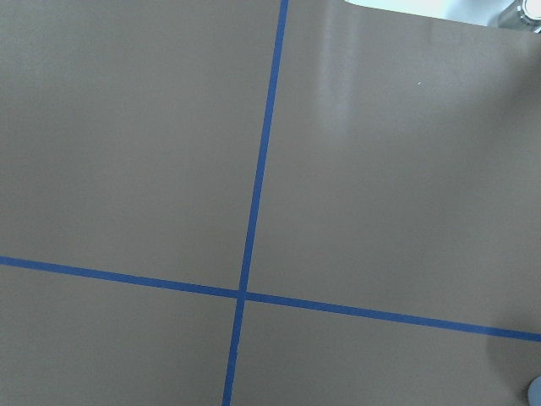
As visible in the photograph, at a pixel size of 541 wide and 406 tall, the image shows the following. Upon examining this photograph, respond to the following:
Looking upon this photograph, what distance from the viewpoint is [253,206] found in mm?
502

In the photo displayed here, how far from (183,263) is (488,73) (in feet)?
1.552

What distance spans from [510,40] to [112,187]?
0.562 metres

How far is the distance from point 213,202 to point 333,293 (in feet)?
0.625

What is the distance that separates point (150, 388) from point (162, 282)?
129 mm

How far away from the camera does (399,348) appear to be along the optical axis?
19.49 inches

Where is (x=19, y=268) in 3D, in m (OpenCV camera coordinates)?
(-0.313, 0.078, 0.487)

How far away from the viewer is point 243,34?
518mm

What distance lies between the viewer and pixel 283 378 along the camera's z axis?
1.600 feet

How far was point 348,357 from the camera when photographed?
1.615 ft

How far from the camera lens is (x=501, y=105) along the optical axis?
1.716 ft

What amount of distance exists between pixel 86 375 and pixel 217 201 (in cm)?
26.5

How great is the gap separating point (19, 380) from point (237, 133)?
40.6cm

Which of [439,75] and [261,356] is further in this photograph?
[439,75]

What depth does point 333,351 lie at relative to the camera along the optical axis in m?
0.492

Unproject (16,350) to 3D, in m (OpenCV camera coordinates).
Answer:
(-0.312, 0.178, 0.479)

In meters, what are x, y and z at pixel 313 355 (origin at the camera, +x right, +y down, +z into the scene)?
(0.053, 0.188, 0.491)

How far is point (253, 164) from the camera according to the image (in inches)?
19.93

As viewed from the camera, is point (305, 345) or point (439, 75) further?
point (439, 75)

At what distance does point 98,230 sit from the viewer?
0.493 m
